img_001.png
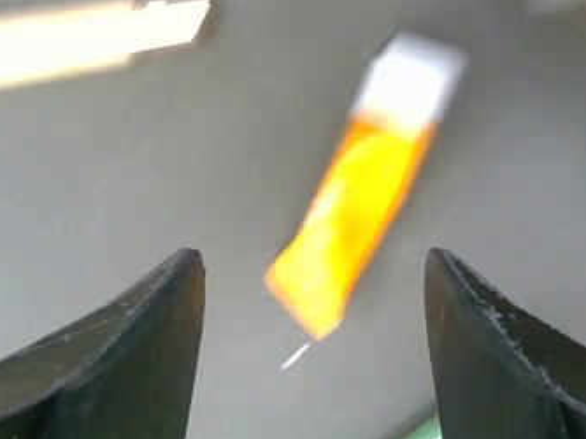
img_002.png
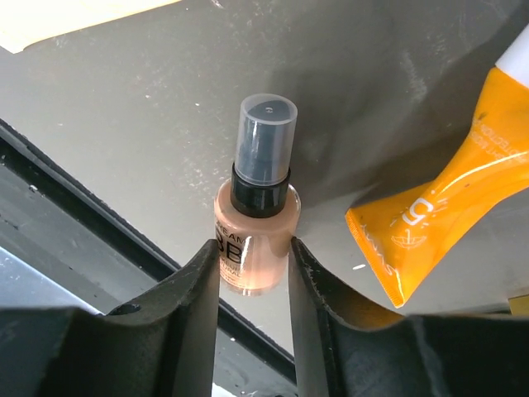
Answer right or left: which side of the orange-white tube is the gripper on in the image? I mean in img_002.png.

Left

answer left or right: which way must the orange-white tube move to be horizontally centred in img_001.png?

Left

